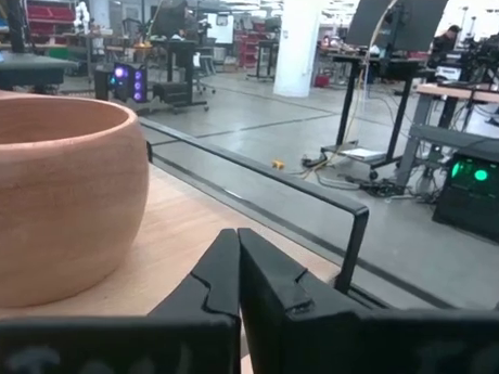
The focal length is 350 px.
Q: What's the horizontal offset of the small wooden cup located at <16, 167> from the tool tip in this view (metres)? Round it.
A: Maybe 0.06 metres left.
